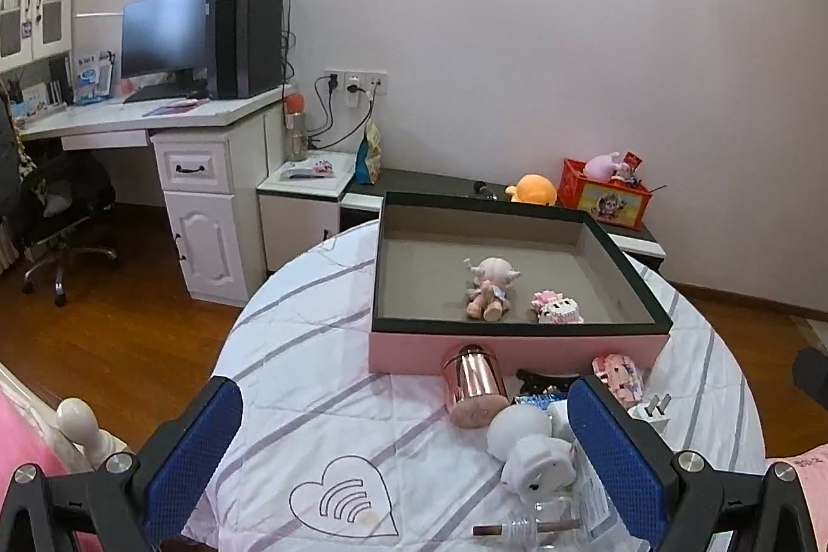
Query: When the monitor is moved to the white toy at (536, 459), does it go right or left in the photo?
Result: right
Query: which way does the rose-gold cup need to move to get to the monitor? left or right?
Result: left
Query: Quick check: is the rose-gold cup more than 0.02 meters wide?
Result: yes
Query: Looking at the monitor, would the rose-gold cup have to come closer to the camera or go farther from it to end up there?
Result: farther
